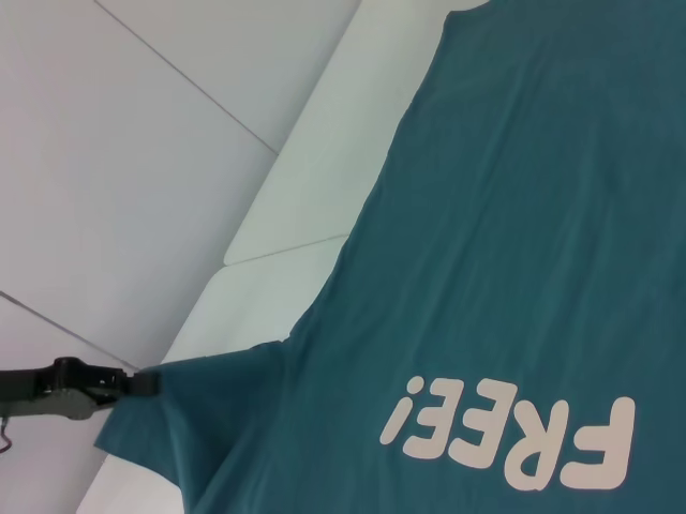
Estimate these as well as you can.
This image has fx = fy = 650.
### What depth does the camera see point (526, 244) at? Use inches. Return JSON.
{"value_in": 17.7}

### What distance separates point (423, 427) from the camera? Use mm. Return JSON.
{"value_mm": 423}

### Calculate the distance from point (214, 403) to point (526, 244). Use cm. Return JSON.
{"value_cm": 30.7}

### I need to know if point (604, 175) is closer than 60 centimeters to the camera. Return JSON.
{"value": true}

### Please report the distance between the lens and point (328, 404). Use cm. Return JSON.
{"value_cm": 51.6}

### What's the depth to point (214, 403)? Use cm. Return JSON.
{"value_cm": 57.8}

